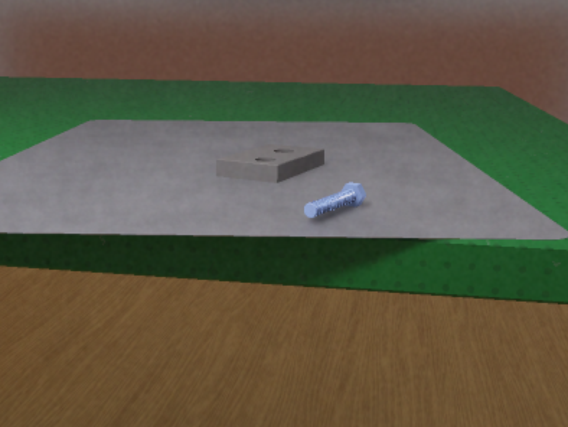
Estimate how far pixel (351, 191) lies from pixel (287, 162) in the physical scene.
Approx. 3.4 inches.
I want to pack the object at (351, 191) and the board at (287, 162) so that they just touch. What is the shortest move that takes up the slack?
Approx. 2.6 inches.
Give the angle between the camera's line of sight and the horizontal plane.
Approx. 14 degrees.
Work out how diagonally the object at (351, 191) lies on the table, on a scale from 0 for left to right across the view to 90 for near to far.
Approx. 56 degrees.
